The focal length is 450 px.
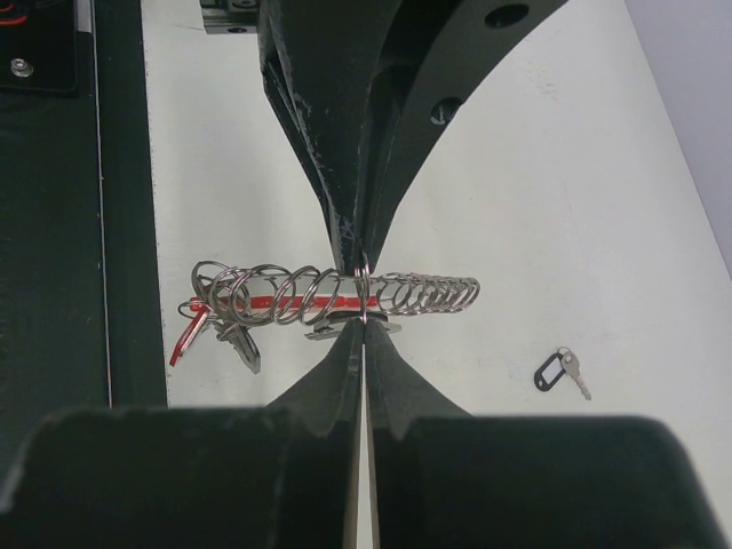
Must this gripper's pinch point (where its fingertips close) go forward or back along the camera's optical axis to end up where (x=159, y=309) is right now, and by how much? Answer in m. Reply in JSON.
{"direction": "forward", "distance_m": 0.184}

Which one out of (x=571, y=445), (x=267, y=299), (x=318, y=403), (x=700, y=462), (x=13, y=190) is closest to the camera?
(x=571, y=445)

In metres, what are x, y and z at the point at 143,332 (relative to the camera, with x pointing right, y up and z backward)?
(-0.164, -0.038, -0.325)

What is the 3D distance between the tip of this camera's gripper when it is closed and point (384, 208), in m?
0.04

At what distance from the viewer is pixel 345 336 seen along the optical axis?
12.7 centimetres

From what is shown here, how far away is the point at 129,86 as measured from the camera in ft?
1.23

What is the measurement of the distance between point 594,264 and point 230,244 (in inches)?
15.71

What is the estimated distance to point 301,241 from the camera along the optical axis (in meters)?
0.39

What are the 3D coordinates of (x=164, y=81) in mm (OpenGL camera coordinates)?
(-176, 173, -384)

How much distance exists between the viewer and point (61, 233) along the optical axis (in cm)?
32.0

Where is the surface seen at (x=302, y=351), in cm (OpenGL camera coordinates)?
(-5.2, -5.7, -36.1)

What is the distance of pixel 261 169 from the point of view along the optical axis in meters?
0.39

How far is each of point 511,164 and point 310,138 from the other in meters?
0.44

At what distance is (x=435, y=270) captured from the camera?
16.88 inches

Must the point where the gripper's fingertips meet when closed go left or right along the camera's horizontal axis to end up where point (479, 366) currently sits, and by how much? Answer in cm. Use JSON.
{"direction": "right", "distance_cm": 10.7}

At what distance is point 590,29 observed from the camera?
0.65m

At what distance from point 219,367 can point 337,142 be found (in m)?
0.26

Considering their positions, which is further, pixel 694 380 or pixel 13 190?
pixel 694 380

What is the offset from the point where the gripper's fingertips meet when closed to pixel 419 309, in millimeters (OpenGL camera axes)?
(26, 4, -61)

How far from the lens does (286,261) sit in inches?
14.87

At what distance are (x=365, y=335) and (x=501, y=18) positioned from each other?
8.5 centimetres

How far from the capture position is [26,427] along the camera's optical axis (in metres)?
0.28

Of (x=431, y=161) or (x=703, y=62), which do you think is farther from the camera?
(x=703, y=62)

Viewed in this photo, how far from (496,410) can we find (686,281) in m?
0.34

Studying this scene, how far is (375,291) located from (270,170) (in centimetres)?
25.6

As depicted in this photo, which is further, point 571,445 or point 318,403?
point 318,403

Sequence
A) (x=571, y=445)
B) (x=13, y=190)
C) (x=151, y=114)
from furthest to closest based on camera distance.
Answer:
1. (x=151, y=114)
2. (x=13, y=190)
3. (x=571, y=445)
